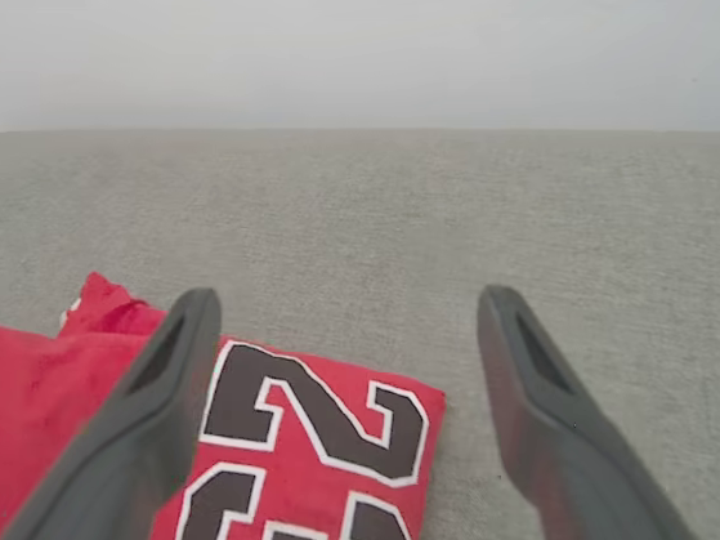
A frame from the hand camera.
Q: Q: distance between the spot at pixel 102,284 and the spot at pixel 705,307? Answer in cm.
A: ~28 centimetres.
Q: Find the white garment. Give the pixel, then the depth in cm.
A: No white garment visible.
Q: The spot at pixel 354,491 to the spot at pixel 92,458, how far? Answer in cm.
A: ~15 centimetres.
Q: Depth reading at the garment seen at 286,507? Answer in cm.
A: ~21 centimetres.
